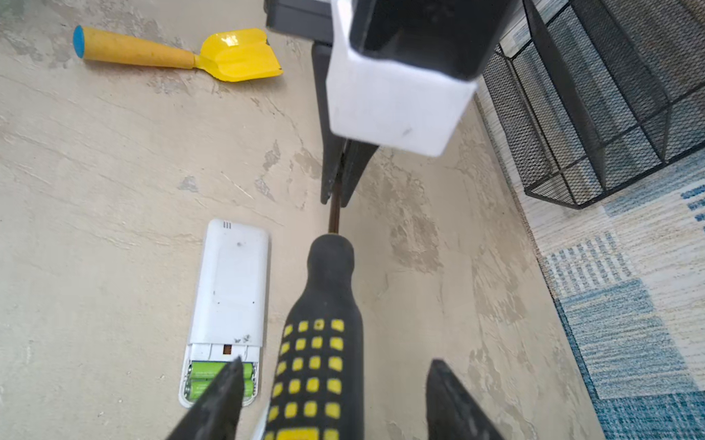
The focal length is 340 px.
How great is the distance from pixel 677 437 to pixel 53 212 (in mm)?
689

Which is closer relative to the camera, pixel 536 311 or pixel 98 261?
pixel 98 261

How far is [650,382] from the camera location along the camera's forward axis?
1.582 feet

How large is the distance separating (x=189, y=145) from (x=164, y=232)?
0.087m

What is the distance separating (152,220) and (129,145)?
70 mm

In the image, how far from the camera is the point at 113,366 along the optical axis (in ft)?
0.744

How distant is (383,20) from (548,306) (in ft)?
1.869

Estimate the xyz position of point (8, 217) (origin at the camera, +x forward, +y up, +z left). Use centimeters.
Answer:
(22.4, 0.2, 23.5)

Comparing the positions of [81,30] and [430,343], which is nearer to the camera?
[81,30]

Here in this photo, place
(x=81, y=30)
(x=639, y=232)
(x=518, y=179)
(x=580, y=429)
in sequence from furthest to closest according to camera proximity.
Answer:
(x=518, y=179)
(x=639, y=232)
(x=580, y=429)
(x=81, y=30)

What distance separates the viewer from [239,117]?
36.5cm

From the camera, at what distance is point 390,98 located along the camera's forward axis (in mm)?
75

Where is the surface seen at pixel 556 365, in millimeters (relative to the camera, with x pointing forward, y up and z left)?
(486, -176, -266)

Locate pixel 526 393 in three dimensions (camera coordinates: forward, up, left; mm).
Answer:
(433, -188, -202)

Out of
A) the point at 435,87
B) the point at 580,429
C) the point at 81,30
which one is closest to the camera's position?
the point at 435,87

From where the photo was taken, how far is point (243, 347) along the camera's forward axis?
10.37 inches

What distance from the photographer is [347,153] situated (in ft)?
0.565

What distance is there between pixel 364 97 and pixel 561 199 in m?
0.541

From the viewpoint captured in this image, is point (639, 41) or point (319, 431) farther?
point (639, 41)

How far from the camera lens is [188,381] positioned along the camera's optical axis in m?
0.239

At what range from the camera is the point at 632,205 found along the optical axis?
1.701ft

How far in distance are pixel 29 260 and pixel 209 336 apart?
12.7 cm

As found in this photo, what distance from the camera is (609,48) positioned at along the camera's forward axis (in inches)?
21.15
